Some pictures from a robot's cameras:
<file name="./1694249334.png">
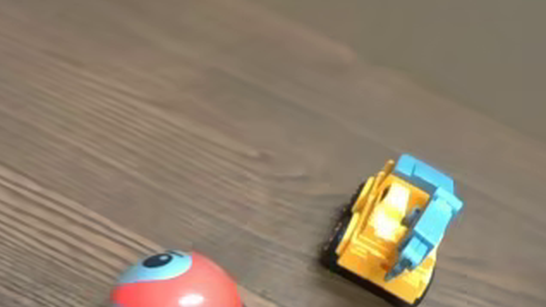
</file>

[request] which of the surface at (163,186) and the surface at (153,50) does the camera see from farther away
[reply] the surface at (153,50)
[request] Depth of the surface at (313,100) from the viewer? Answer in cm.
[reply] around 49.9 centimeters
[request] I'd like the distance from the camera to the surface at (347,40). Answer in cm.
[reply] around 61.3 centimeters
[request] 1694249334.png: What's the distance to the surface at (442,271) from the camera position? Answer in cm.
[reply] around 38.0 centimeters
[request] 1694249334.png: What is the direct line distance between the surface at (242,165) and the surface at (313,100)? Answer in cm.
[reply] around 13.0 centimeters
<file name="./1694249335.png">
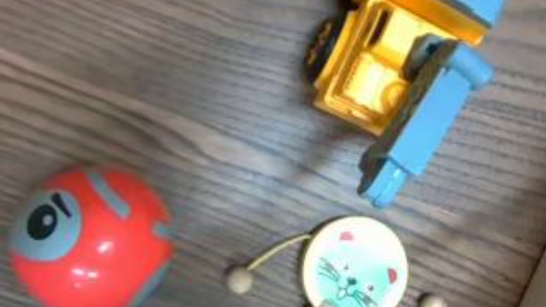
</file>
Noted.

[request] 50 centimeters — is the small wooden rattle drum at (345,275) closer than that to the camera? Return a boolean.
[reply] true
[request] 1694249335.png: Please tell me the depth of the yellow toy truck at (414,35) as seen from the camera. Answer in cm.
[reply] around 21.4 centimeters
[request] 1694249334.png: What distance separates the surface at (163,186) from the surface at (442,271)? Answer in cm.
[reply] around 19.7 centimeters
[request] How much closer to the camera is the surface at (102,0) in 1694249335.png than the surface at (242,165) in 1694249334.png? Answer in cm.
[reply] 13.9 centimeters
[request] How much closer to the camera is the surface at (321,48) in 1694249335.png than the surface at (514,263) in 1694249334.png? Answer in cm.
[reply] 16.5 centimeters
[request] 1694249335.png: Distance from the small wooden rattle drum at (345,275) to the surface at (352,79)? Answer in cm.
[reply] around 9.7 centimeters
